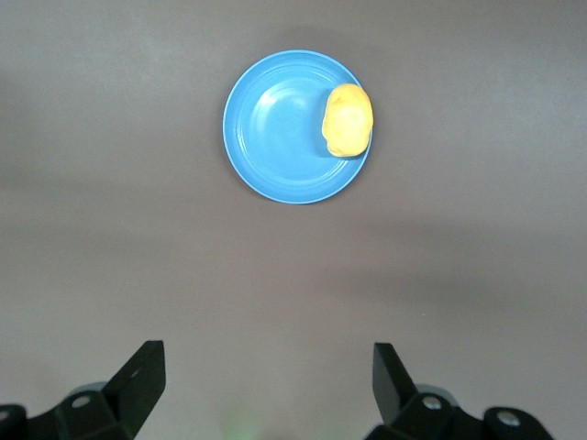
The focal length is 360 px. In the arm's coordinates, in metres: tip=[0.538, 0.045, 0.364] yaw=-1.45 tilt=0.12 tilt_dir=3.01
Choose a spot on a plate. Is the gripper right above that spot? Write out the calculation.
Plate: at (276, 104)
Going straight down, the gripper lands at: (293, 204)
Offset right in the image ~ -0.019 m
Offset up in the image ~ 0.139 m
Image right, in the arm's axes = (cos(yaw), sin(yaw)) = (cos(-1.45), sin(-1.45)) = (0.121, -0.993)
Image up, in the arm's axes = (-sin(yaw), cos(yaw)) = (0.993, 0.121)
Move = offset right * image right + offset up * image up = -0.019 * (0.121, -0.993) + 0.139 * (0.993, 0.121) = (0.136, 0.036) m
Target = tip + move = (0.538, 0.045) + (0.136, 0.036) = (0.674, 0.081) m
Length of the move = sqrt(0.136**2 + 0.036**2) = 0.141 m
Lined up (within 0.02 m)? 0.141 >= 0.02, so no
